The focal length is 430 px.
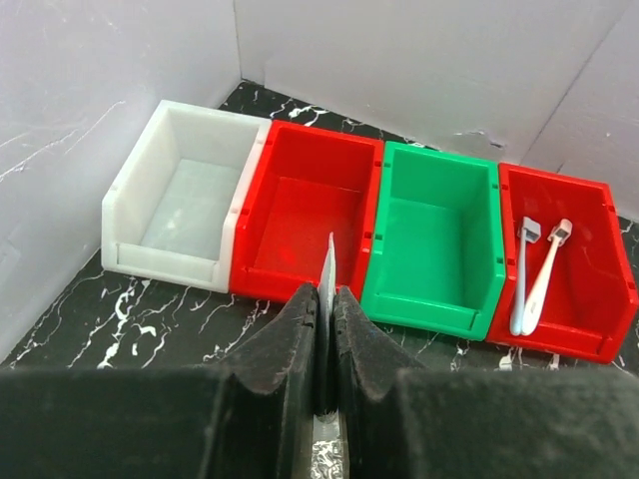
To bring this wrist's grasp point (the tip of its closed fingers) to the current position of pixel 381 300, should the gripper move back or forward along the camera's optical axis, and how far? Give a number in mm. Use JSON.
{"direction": "forward", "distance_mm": 239}

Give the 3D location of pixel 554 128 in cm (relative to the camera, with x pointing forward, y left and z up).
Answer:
(49.4, -27.5, 13.0)

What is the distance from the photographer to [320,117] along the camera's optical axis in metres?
0.583

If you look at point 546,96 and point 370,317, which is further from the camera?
point 546,96

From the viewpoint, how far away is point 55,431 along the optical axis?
3.1 centimetres

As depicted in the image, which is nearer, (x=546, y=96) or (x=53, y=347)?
(x=53, y=347)

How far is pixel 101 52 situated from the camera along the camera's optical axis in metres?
0.371

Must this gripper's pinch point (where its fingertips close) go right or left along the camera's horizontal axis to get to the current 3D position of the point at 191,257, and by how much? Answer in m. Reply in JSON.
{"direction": "left", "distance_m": 0.118}

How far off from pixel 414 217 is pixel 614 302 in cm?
21.3

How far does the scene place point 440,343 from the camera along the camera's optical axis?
0.416 meters

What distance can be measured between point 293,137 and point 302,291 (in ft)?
1.134

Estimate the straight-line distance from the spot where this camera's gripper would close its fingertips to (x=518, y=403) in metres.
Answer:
0.119

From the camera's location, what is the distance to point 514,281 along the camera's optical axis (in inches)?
14.60

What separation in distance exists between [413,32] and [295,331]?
1.537 ft

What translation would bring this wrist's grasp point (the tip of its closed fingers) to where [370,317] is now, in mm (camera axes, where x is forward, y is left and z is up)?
(246, -46, -53)

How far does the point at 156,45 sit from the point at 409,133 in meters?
0.320

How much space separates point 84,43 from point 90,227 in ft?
0.574

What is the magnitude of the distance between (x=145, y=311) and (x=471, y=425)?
425 mm

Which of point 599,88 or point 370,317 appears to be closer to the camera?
point 370,317

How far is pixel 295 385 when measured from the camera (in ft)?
0.221

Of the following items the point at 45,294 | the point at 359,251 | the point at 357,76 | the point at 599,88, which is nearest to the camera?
the point at 359,251

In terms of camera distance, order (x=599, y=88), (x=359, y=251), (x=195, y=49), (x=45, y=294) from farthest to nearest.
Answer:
(x=195, y=49) → (x=599, y=88) → (x=45, y=294) → (x=359, y=251)

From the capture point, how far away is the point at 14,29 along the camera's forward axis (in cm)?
29.6

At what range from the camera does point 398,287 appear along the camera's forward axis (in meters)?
0.443

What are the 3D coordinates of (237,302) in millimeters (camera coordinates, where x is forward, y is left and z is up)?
(425, 80, -62)

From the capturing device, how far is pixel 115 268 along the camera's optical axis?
1.318ft

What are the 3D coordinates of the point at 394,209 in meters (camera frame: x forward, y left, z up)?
(0.500, -0.088, 0.035)
